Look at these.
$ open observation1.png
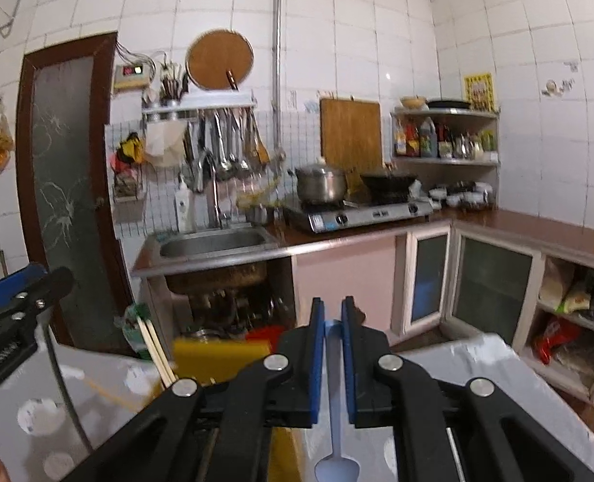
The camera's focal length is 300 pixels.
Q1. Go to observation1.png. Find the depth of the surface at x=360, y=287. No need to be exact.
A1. 139 cm

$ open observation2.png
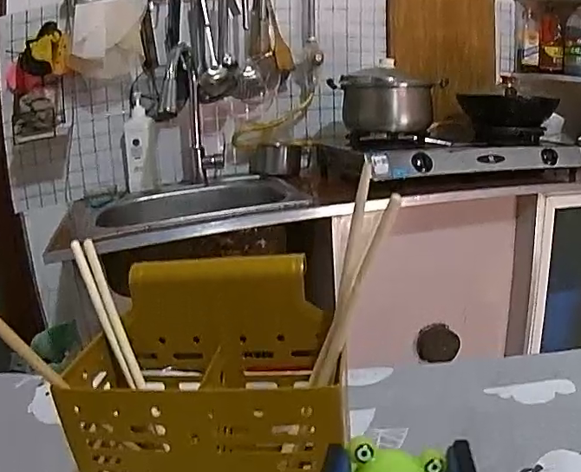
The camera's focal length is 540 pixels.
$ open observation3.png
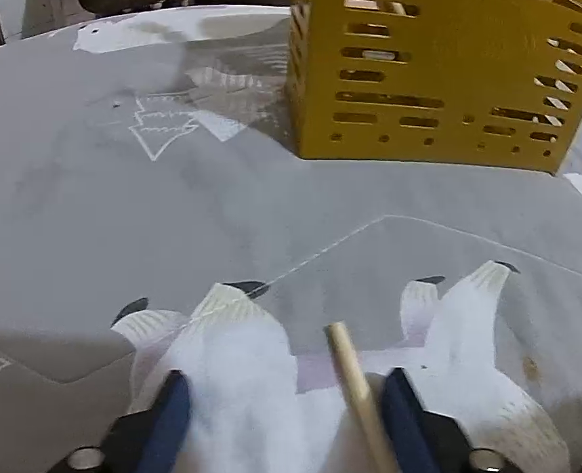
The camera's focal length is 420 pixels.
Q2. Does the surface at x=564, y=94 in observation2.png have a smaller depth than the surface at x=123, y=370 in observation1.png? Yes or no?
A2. No

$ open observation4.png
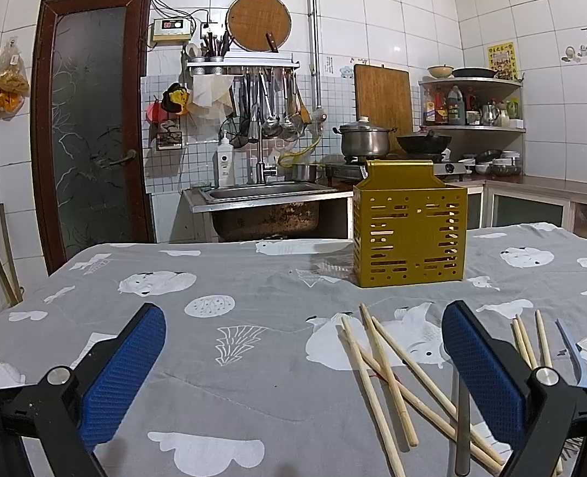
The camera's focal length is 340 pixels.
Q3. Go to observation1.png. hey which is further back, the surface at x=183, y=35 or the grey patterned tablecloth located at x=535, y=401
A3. The surface at x=183, y=35

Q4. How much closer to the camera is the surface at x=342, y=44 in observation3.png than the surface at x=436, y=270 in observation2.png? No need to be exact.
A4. 119 cm

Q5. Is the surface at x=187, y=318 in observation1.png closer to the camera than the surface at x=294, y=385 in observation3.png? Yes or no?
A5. No

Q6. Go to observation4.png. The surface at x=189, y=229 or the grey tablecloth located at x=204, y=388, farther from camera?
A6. The surface at x=189, y=229

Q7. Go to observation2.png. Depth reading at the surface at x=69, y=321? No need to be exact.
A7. 152 cm

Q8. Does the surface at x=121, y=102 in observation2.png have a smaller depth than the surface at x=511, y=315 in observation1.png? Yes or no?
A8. No

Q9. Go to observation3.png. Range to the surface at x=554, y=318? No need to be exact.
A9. 14 cm

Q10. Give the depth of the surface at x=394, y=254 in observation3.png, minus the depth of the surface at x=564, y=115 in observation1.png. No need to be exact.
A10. -91 cm

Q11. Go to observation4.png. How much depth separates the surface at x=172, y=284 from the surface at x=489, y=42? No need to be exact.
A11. 141 cm

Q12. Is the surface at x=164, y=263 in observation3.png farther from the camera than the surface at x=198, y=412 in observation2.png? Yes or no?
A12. No

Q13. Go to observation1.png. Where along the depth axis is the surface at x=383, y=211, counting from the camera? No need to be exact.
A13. 135 cm

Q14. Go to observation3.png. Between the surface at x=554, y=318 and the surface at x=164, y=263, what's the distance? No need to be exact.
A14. 15 cm

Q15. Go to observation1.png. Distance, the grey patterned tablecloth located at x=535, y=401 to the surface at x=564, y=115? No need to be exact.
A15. 171 cm

